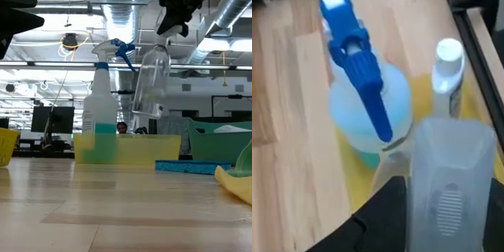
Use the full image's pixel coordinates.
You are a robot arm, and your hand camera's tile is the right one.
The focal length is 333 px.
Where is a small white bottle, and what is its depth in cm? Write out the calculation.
Pixel: (447, 71)
Edge pixels: (432, 76), (463, 78)
Size in pixels = √((463 − 432)² + (78 − 76)²) = 31 px
Actual size ≈ 3.2 cm
Distance from the camera = focal length × actual size ÷ size in pixels = 333 × 3.2 ÷ 31 = 34.4 cm
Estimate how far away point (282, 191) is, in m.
0.469
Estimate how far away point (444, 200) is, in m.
0.085
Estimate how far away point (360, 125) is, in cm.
32.2
